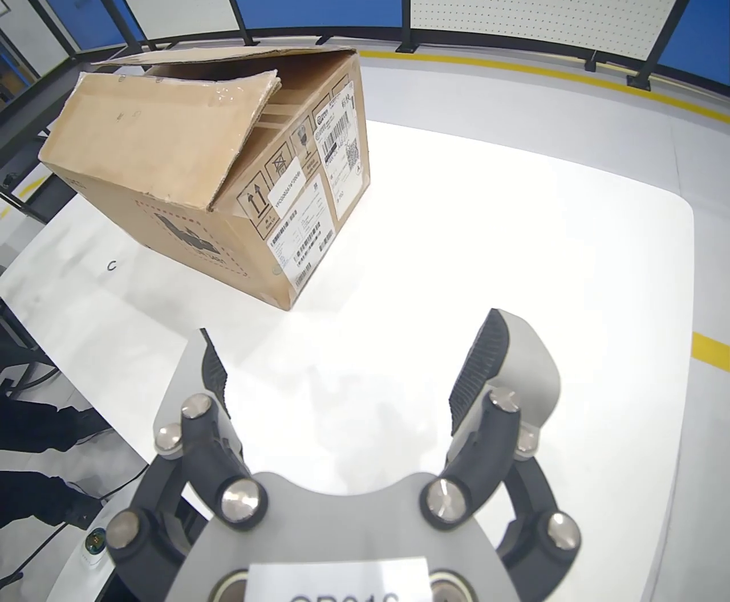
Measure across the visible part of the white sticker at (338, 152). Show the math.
Physical size ≈ 12.9 cm
Edge pixels: (333, 99), (344, 212)
Size in the image = sqrt((344 - 333)^2 + (212 - 99)^2) = 114 px
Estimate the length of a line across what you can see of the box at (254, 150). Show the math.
Physical size ≈ 30.9 cm
Edge pixels: (107, 73), (355, 203)
Size in the image = sqrt((355 - 107)^2 + (203 - 73)^2) = 280 px
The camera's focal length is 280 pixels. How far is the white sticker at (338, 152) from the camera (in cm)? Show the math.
Depth = focal length * physical size / size in the image = 280 * 12.9 / 114 = 31.7 cm
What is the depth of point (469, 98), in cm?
155.2
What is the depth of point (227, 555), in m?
0.050
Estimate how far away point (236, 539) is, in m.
0.052
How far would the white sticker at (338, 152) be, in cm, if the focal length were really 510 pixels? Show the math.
Depth = focal length * physical size / size in the image = 510 * 12.9 / 114 = 57.7 cm
